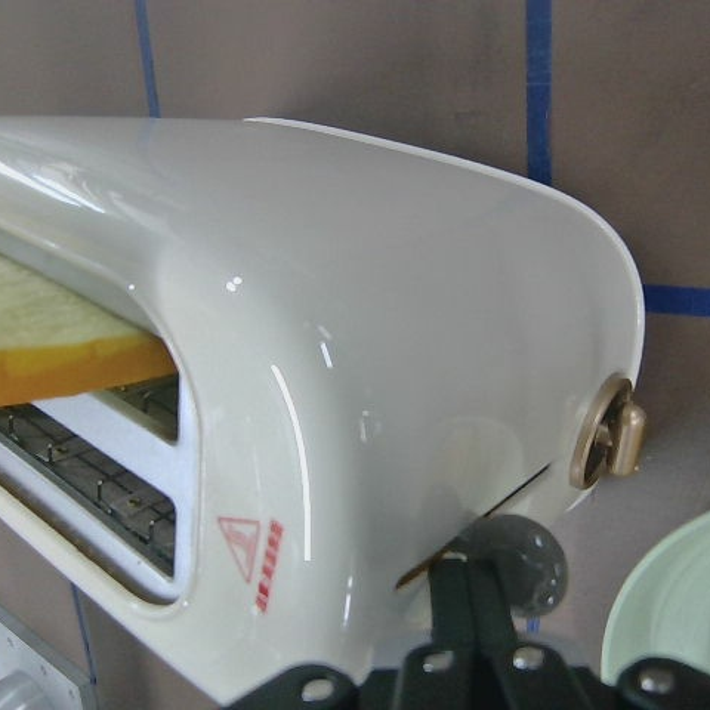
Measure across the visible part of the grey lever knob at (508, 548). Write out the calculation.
Real size ~ 2.5 cm
Endpoints: (480, 519), (558, 600)
Size in the image = sqrt((558 - 480)**2 + (600 - 519)**2) = 112 px
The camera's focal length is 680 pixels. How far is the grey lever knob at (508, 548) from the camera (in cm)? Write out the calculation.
Depth = focal length * real size / size in the image = 680 * 2.5 / 112 = 15.2 cm
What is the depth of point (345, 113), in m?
0.311
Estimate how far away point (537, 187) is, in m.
0.229
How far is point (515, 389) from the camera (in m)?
0.172
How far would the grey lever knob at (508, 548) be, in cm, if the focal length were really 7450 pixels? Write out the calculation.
Depth = focal length * real size / size in the image = 7450 * 2.5 / 112 = 166.3 cm
